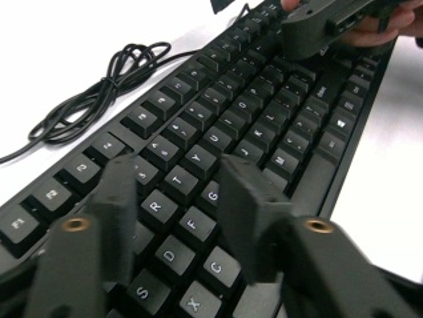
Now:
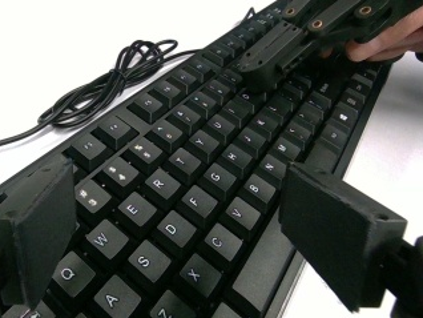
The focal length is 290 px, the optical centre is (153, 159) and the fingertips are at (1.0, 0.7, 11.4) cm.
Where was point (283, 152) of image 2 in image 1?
[281, 165]
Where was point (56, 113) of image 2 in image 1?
[48, 129]
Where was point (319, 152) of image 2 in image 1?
[318, 163]
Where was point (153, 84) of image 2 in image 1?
[146, 95]
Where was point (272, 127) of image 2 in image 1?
[269, 137]
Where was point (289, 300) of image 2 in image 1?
out of view
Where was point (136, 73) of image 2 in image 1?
[129, 80]
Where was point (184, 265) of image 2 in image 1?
[184, 294]
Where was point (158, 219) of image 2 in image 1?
[155, 246]
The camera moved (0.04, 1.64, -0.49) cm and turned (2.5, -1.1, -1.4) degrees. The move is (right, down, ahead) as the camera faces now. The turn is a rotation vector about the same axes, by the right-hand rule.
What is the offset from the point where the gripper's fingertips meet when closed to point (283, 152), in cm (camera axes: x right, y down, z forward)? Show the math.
Match in image 1: (281, 165)
Lens distortion: small
With the camera's turn undone = (281, 165) rotated by (-2.5, 1.1, 1.4) degrees = (288, 181)
Shift in y = 181 - 152 = 29 px
Pixels from centre = 181 - 159 = 22 px
Depth = (focal length × move down - pixels from centre × move ahead) / shift = (290 × 1.64 - 22 × (-0.49)) / 29 = (475.6 - (-10.78)) / 29 = 486.38 / 29 = 16.8 cm
Right of the camera = (x - centre x) × depth / focal length = (283 - 153) × 16.8 / 290 = 7.5 cm
Down from the camera = (y - centre y) × depth / focal length = (152 - 159) × 16.8 / 290 = -0.4 cm
Offset = (right, down, depth) - fingertips = (7.5, -0.4, 16.8) - (1.0, 0.7, 11.4) = (6.5, -1.1, 5.4) cm
Between the fingers? no
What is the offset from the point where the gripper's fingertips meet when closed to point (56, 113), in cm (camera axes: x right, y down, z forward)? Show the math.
Match in image 1: (48, 129)
Lens distortion: small
With the camera's turn undone = (48, 129) rotated by (-2.5, 1.1, 1.4) degrees = (55, 139)
Shift in y = 139 - 113 = 26 px
Pixels from centre = 139 - 159 = -20 px
Depth = (focal length × move down - pixels from centre × move ahead) / shift = (290 × 1.64 - (-20) × (-0.49)) / 26 = (475.6 - 9.8) / 26 = 465.8 / 26 = 17.9 cm
Right of the camera = (x - centre x) × depth / focal length = (56 - 153) × 17.9 / 290 = -6.0 cm
Down from the camera = (y - centre y) × depth / focal length = (113 - 159) × 17.9 / 290 = -2.8 cm
Offset = (right, down, depth) - fingertips = (-6.0, -2.8, 17.9) - (1.0, 0.7, 11.4) = (-7.0, -3.5, 6.5) cm
Between the fingers? no
